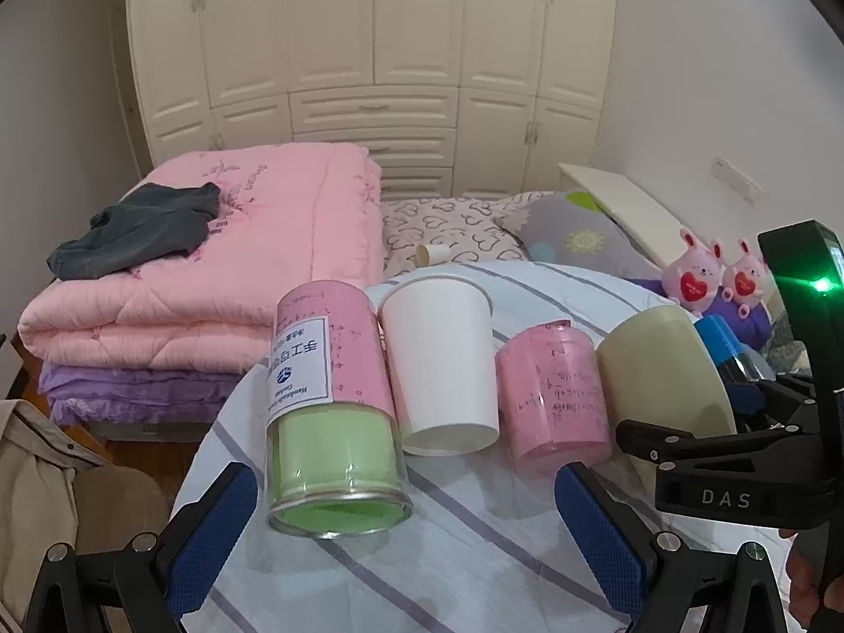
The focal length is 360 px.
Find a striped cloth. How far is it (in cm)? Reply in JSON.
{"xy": [471, 619], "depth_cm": 14.4}
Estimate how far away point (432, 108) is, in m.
1.40
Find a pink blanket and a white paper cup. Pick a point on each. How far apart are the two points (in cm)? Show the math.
Pink blanket: at (299, 206), depth ≈ 78.5 cm
White paper cup: at (435, 321), depth ≈ 19.1 cm
Offset in the image plane ≈ 43.7 cm
Depth offset = 78.5 − 19.1 = 59.4 cm
Straight-line distance = √(offset in the image plane² + depth offset²) = √(43.7² + 59.4²) = 73.7 cm
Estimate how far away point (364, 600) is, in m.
0.15
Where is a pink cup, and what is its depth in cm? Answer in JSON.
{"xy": [552, 402], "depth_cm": 16.9}
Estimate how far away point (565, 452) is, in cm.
16.5
